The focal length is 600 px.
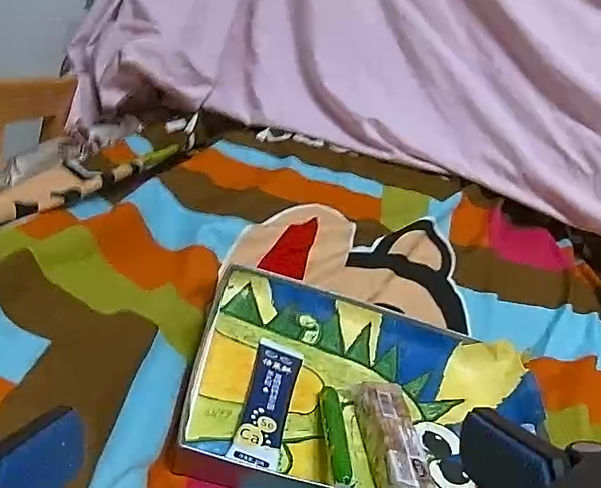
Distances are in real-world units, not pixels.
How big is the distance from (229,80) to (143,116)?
15.0 centimetres

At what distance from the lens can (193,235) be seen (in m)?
0.643

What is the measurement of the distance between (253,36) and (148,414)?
2.310ft

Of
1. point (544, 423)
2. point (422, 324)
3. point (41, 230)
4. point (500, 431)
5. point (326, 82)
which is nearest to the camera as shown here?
point (500, 431)

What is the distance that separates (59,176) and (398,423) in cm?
44.9

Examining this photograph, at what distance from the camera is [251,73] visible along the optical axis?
92.3 cm

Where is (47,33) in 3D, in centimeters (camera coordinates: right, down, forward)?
(-54.3, -46.4, 114.5)

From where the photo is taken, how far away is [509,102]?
0.828 metres

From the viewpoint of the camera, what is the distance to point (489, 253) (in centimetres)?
74.2

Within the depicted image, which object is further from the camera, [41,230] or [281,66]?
[281,66]

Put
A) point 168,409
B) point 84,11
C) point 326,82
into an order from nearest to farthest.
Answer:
point 168,409
point 326,82
point 84,11

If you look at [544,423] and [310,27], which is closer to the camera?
[544,423]

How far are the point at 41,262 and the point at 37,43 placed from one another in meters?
0.906

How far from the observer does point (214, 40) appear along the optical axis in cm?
91.0

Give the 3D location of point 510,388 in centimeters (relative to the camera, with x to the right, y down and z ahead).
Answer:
(23.3, 15.6, 61.0)

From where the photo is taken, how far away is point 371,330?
0.627 meters

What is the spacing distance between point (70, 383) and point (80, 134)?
49.8cm

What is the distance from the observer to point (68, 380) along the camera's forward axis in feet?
1.229

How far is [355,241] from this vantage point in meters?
0.694

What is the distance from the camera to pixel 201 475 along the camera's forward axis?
407mm

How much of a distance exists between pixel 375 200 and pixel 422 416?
308 mm

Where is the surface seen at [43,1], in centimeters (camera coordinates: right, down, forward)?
(-55.3, -53.6, 112.8)

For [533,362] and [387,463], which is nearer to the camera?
[387,463]
